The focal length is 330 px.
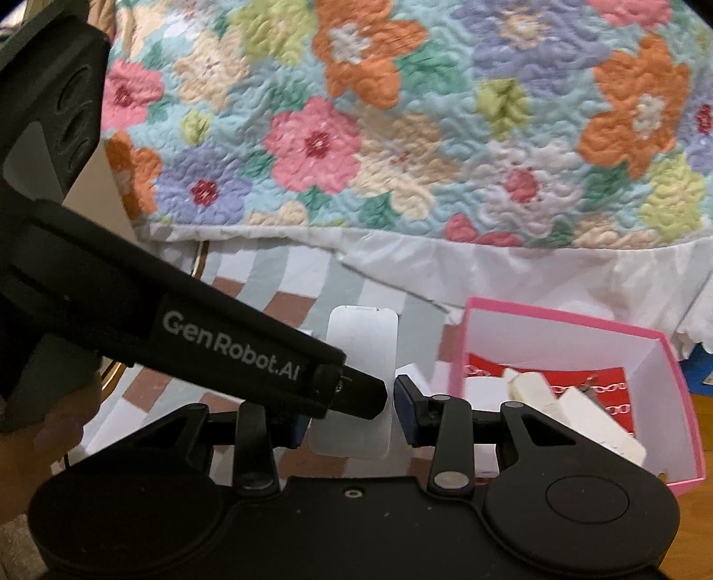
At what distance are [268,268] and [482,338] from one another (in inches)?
14.21

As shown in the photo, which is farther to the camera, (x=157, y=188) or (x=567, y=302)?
(x=157, y=188)

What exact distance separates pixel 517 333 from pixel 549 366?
80mm

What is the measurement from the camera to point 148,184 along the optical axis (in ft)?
1.457

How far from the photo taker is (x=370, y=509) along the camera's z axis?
0.168ft

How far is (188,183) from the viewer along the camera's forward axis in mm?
461

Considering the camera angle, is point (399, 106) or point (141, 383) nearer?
point (399, 106)

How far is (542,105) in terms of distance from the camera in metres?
0.239

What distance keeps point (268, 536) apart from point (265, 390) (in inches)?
1.37

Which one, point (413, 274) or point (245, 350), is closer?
point (245, 350)

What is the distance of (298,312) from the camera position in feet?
1.627

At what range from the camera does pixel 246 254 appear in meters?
0.560

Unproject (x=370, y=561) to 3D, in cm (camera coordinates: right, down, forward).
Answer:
(0.3, 3.7, 3.9)

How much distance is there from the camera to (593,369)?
1.156 feet

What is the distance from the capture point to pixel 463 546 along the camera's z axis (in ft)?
0.134

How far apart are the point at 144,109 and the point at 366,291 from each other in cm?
49.0

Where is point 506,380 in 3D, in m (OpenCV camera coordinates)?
(0.168, 0.077, 0.330)
